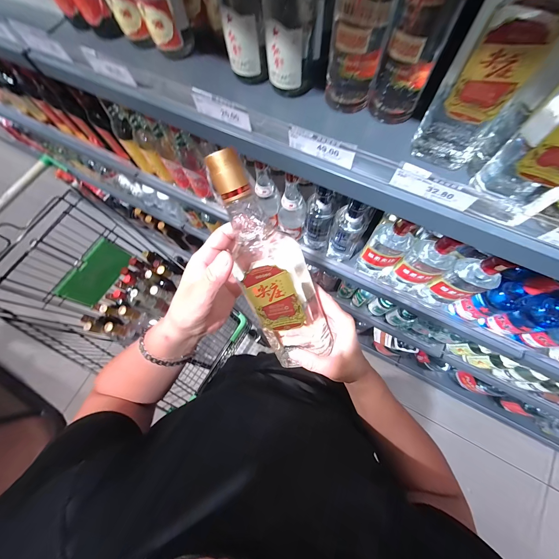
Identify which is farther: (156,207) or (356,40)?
(156,207)

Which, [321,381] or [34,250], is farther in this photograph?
[34,250]

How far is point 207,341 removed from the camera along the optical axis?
1.01 m

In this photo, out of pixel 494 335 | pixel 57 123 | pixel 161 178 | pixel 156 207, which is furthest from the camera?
pixel 156 207

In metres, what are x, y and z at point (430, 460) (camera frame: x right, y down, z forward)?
(0.204, 0.244, 0.333)

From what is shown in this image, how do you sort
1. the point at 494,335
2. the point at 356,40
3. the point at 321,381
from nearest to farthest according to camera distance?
the point at 356,40, the point at 321,381, the point at 494,335

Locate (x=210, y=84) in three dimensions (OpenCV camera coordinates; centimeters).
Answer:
(-13.0, -37.0, 46.3)

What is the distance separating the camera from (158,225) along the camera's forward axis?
4.271 feet

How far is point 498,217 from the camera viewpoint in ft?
1.06

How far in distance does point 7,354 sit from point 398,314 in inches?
85.76

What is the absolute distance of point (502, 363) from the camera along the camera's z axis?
0.75 m

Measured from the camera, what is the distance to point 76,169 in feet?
3.88

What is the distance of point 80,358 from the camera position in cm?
75.7

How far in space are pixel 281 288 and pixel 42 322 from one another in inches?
42.68

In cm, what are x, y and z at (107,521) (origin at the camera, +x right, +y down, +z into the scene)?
(-12.5, 17.6, 18.1)

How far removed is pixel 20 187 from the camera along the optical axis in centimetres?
76.5

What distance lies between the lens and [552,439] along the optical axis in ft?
3.84

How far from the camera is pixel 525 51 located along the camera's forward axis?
21.7 centimetres

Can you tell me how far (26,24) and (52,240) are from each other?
58.3 centimetres

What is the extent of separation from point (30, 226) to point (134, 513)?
948 mm

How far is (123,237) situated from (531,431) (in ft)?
6.75

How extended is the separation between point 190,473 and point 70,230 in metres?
0.97

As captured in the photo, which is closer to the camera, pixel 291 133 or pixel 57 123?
pixel 291 133
